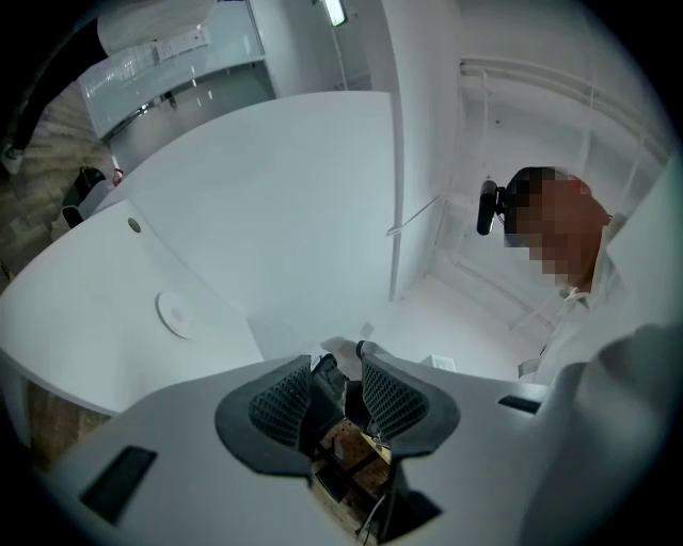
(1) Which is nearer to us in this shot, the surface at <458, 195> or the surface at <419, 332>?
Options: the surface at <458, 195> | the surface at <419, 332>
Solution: the surface at <458, 195>
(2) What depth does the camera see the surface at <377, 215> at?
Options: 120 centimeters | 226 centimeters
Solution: 120 centimeters
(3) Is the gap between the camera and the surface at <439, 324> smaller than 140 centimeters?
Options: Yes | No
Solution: No
